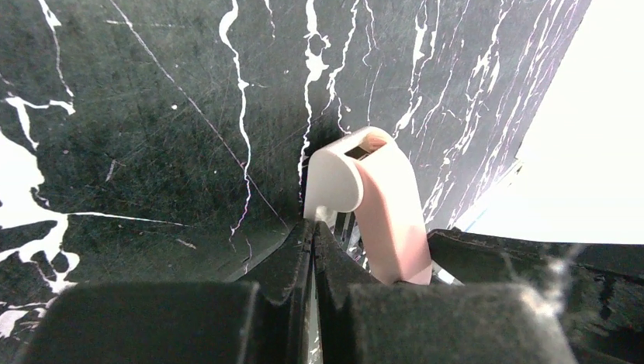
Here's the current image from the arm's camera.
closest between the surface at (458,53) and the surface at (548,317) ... The surface at (548,317).
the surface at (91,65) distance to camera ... 7 cm.
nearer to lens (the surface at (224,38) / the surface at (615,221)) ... The surface at (224,38).
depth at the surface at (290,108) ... 11 cm.
